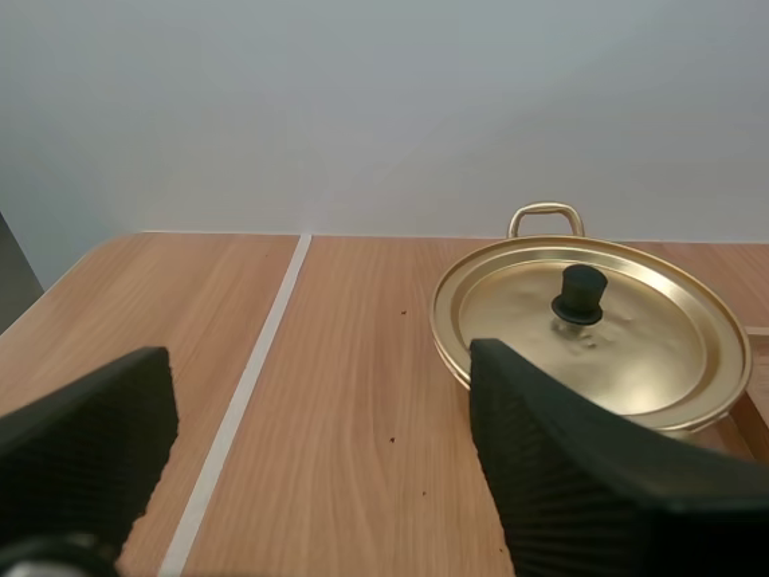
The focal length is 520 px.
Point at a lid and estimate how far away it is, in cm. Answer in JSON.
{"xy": [609, 318], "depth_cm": 29.1}
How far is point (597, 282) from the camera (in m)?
0.281
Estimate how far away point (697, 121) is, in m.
0.428
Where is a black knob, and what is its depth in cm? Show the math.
Position in the image: (583, 285)
Endpoints: (572, 322), (592, 268)
Size in the image = √((592 - 572)² + (322 - 268)²) = 58 px
Actual size ≈ 3.2 cm
Depth = focal length × actual size / size in the image = 520 × 3.2 / 58 = 28.7 cm
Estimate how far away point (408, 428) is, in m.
0.331
